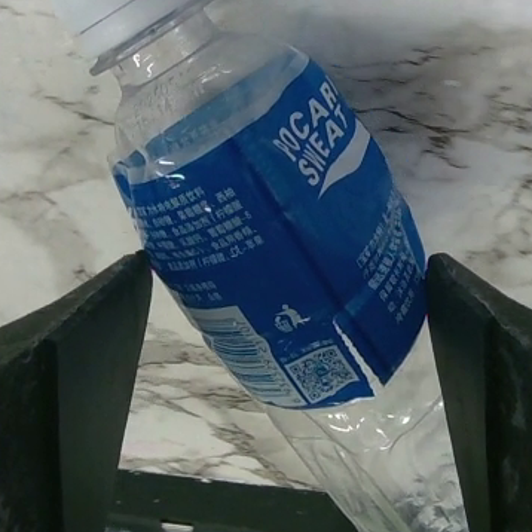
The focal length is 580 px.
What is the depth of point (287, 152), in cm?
11.6
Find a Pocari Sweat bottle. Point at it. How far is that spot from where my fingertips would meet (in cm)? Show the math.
Where the fingertips would meet: at (292, 266), depth ≈ 14.9 cm
Pocari Sweat bottle: at (262, 199), depth ≈ 11.3 cm
Forward = object depth - fingertip depth = 11.3 - 14.9 = -3.6 cm
Right of the fingertips ≈ -0.4 cm
Down from the fingertips ≈ -1.8 cm
Straight-line distance = sqrt(forward^2 + right^2 + down^2) = sqrt((-3.6)^2 + (-0.4)^2 + (-1.8)^2) = 4.0 cm
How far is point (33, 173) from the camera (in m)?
0.19
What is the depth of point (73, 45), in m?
0.17
